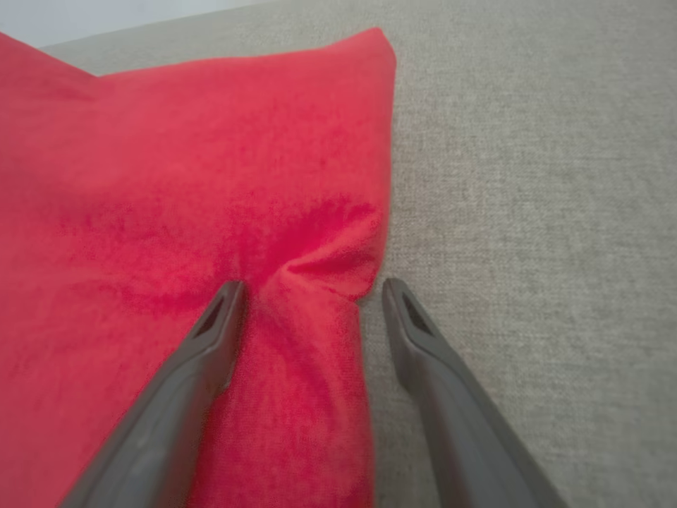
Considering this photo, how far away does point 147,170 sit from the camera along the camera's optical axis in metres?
0.115

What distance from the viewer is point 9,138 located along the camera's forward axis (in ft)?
0.418

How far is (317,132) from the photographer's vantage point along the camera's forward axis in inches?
4.38

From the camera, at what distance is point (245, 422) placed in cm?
8.3

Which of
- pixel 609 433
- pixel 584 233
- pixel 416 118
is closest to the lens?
pixel 609 433

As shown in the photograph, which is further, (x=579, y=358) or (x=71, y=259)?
(x=71, y=259)

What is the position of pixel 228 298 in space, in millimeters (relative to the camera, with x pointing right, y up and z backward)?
(-31, -13, -96)

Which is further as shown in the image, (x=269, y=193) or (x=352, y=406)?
(x=269, y=193)

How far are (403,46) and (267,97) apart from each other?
0.338 feet

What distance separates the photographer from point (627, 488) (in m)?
0.069

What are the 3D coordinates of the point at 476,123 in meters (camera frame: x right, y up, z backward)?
(0.053, 0.049, -0.137)

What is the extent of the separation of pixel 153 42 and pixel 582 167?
0.305 m

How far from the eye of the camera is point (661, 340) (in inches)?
3.30

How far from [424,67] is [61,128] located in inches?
6.14

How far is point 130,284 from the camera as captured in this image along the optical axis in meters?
0.108

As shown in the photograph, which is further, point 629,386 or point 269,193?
point 269,193

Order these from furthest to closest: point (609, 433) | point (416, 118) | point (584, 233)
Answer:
point (416, 118) → point (584, 233) → point (609, 433)

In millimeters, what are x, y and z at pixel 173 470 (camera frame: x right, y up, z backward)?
(-30, -39, -58)

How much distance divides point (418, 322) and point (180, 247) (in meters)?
0.077

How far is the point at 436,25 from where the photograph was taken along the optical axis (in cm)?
19.5

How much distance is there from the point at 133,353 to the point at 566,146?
0.157m

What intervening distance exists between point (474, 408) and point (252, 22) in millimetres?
287

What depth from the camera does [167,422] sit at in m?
0.062
